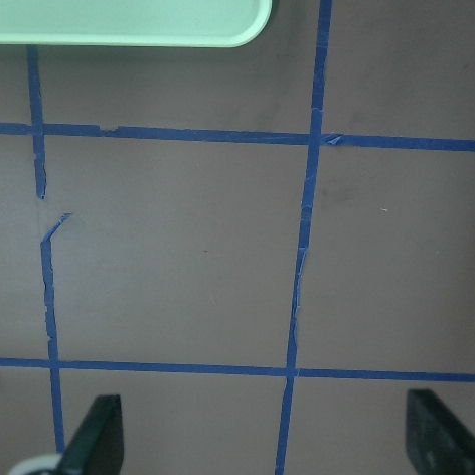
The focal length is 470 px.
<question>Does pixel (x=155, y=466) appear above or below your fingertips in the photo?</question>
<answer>In the photo, pixel (x=155, y=466) is below the fingertips.</answer>
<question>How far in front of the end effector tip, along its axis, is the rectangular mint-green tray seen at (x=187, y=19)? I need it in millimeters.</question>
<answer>239mm ahead.</answer>
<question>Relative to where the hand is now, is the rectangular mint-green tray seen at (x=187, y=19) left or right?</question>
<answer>Left, I think.</answer>
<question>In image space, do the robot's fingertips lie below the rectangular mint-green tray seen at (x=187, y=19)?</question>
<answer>Yes.</answer>
